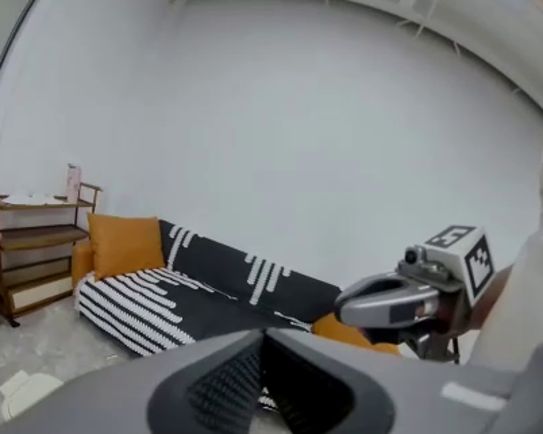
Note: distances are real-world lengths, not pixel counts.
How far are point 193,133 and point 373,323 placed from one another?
1523 mm

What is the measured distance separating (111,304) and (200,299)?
48.0 centimetres

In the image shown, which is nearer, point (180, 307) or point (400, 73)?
point (180, 307)

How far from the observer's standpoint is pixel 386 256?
4.026 feet

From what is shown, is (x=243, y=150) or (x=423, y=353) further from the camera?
(x=243, y=150)

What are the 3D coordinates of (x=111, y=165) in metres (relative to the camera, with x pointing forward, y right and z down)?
(1.401, -1.327, -0.457)

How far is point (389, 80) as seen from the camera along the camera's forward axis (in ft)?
3.895

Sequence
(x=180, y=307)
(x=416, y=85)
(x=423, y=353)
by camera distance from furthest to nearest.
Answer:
(x=416, y=85) → (x=180, y=307) → (x=423, y=353)

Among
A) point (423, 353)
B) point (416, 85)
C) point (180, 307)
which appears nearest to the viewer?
point (423, 353)

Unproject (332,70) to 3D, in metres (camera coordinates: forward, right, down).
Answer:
(1.229, 0.430, -1.006)

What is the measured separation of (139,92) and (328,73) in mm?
1488

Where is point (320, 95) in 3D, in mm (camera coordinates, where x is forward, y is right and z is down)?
(1247, 333, -811)

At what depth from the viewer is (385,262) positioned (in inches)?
48.35

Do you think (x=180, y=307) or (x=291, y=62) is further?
(x=291, y=62)

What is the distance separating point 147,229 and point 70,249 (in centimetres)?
78.5

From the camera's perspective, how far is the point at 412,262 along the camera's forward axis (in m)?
0.207

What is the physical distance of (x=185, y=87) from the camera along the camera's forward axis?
4.407ft

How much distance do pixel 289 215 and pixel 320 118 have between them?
0.668 meters

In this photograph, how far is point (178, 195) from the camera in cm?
138.0

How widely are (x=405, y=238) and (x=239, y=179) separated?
1165mm

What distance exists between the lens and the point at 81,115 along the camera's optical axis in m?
1.029

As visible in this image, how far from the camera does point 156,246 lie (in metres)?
1.251

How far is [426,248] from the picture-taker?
0.201m
